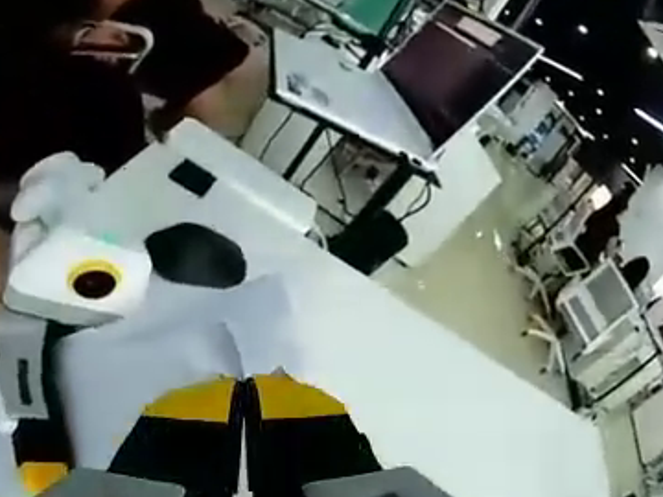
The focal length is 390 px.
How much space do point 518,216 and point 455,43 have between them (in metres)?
4.969

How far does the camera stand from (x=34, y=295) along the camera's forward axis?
0.473 ft

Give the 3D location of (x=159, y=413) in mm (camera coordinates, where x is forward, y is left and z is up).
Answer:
(84, 40, -43)

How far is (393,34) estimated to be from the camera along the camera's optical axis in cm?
129.2

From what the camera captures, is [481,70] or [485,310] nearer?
[481,70]

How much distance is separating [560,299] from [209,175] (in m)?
2.877

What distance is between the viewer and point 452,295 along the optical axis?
2543 mm

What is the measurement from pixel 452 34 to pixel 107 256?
68.9 cm

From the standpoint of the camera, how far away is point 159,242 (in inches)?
13.40

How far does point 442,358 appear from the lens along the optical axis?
0.534 m

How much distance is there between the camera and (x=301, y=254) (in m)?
0.481

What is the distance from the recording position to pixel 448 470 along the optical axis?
398mm

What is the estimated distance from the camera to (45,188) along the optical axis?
0.144 m

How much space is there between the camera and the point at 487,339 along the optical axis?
96.06 inches

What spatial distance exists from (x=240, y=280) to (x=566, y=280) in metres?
3.501

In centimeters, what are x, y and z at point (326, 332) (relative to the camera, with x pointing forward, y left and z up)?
(42.3, 0.3, -9.2)

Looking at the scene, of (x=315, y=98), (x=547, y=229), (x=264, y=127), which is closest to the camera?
(x=315, y=98)

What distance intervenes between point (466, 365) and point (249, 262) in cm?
37.6

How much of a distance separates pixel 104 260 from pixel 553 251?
3.766 meters

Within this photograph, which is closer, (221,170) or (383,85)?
(221,170)

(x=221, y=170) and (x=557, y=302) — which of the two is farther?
(x=557, y=302)

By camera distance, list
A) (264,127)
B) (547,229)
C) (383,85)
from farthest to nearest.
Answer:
(547,229) > (264,127) > (383,85)

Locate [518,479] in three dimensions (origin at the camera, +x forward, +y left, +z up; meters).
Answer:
(0.463, -0.303, -0.350)
